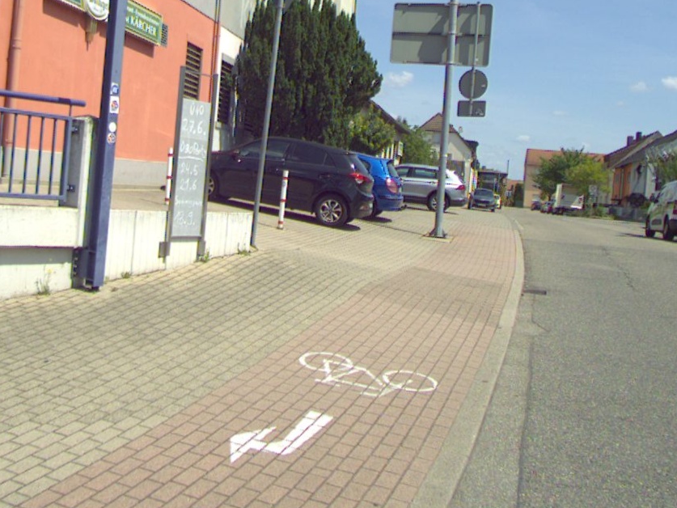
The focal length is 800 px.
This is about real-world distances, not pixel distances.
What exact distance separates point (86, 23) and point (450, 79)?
774cm

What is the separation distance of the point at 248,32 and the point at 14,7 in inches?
430

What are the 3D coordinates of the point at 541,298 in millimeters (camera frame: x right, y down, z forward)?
(2453, 499, 10724)

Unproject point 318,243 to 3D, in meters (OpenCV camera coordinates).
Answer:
(-0.32, -0.15, 11.82)

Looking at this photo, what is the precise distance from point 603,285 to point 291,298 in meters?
6.12

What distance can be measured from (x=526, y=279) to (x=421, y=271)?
190cm

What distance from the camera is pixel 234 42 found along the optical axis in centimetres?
2052

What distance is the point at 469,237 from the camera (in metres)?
17.1

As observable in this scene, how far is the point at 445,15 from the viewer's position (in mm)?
17187

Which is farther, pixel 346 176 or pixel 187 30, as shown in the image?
pixel 187 30

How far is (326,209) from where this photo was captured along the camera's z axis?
15264mm

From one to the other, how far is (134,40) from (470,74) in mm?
7026

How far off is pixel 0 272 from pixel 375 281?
4.16 meters

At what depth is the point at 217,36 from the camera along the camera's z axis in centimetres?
1887

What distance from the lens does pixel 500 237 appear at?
59.4ft

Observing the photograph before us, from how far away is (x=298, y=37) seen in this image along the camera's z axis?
19696 mm

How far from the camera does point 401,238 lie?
49.7 feet

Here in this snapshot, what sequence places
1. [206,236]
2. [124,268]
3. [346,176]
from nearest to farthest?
1. [124,268]
2. [206,236]
3. [346,176]

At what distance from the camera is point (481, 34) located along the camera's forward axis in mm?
17119

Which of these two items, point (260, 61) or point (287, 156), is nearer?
point (287, 156)

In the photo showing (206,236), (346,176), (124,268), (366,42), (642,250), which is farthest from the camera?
(366,42)

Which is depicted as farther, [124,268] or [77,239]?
[124,268]

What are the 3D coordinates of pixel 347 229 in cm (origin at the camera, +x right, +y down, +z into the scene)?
(13, -44, 1480)
